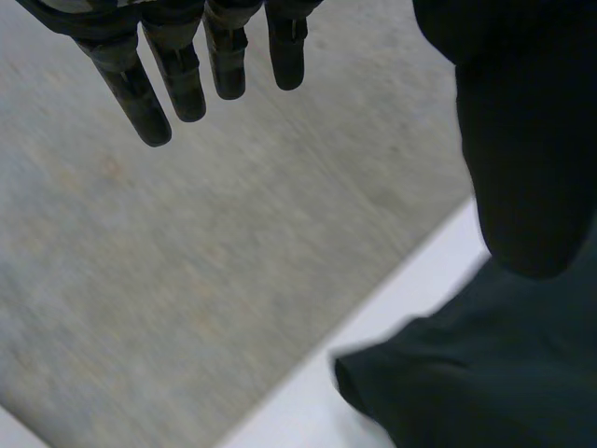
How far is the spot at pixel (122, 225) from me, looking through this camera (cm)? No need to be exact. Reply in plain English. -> 52 cm from the camera.
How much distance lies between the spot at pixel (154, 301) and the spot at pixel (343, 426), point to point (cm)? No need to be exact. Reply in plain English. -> That's roughly 31 cm.
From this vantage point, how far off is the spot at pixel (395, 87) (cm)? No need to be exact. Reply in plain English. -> About 59 cm.
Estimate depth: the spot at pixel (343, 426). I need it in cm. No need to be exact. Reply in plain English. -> 42 cm.
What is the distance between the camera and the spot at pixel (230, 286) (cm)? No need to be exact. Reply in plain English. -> That's 55 cm.
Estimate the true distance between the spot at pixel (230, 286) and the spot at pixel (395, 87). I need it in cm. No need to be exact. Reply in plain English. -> That's roughly 41 cm.
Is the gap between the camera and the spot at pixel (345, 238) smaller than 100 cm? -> Yep.
